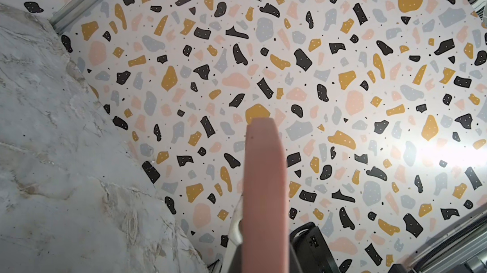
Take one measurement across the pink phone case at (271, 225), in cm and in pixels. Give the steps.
Actual size: about 1.2 cm
Edge pixels: (242, 225), (288, 225)
Size in the image = 288 - 242 = 46 px
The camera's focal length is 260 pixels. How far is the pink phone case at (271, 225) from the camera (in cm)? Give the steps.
Depth = focal length * actual size / size in the image = 260 * 1.2 / 46 = 6.8 cm
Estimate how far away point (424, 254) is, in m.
0.67
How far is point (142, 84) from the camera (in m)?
0.71
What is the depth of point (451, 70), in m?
0.71
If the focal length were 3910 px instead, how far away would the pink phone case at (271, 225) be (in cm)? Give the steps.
Depth = focal length * actual size / size in the image = 3910 * 1.2 / 46 = 102.0 cm
